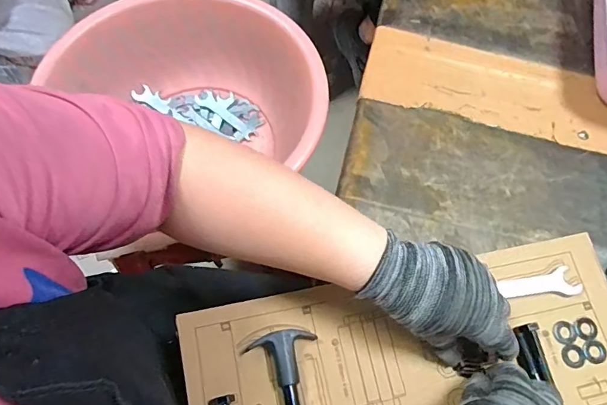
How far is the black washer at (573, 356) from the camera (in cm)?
38.6
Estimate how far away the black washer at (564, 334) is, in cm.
39.4
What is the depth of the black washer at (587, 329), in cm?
39.4
